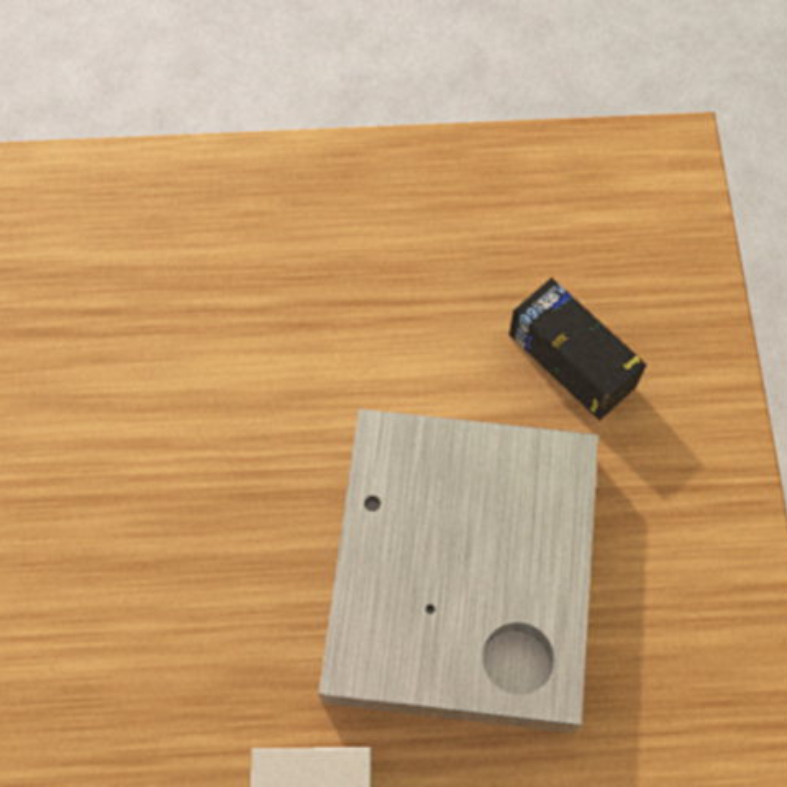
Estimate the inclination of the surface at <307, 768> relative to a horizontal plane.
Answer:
0°
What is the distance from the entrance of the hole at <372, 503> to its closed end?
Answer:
1 centimeter
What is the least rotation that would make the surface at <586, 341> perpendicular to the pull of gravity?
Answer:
0°
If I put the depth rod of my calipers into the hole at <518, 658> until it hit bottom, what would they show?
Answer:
2 centimeters
